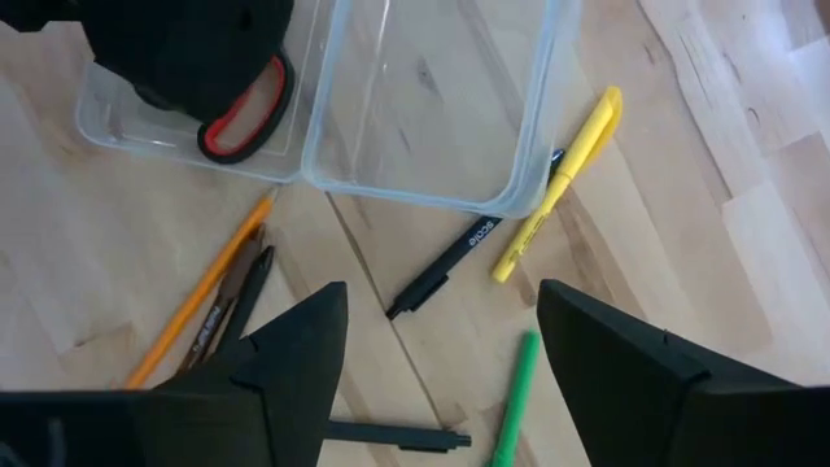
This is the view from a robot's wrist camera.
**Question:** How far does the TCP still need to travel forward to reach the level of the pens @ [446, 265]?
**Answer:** Around 5.2 inches

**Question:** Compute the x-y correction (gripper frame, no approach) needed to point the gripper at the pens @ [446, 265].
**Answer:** Right by 0.4 inches; down by 2.0 inches

